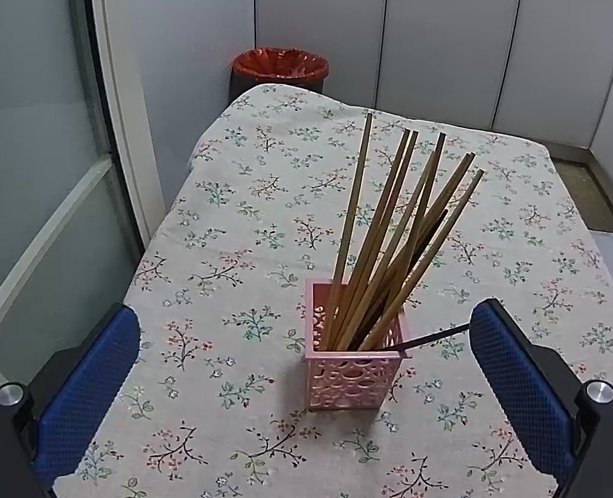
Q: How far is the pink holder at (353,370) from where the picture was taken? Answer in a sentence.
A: It's 299 millimeters away.
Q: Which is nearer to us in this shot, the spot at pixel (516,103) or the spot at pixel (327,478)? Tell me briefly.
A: The spot at pixel (327,478), I think.
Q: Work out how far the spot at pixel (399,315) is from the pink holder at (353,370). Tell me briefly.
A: Looks like 55 millimeters.
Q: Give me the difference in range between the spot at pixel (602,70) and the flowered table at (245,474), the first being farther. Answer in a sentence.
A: The spot at pixel (602,70) is 678 millimeters farther back.
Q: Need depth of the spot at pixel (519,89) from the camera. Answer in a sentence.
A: It's 1107 millimeters away.
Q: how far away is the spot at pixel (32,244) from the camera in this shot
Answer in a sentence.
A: It's roughly 303 millimeters from the lens.
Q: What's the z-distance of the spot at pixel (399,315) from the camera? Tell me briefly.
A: Around 313 millimeters.
